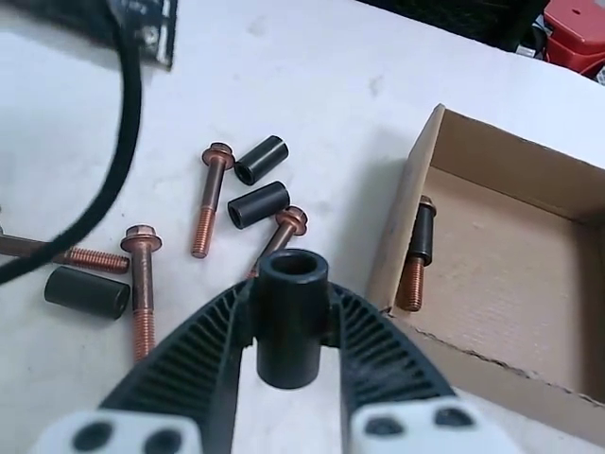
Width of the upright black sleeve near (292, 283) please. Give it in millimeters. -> 22 mm
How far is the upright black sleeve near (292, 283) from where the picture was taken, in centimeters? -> 11.6 cm
